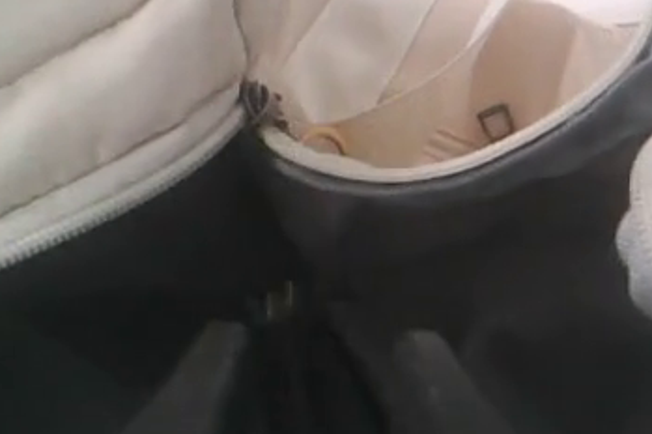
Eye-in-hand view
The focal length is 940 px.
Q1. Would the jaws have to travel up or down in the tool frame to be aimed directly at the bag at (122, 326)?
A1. Shift down.

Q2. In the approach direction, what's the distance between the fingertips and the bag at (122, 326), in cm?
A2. Estimated 12.7 cm.

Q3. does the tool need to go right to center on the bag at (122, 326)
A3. No

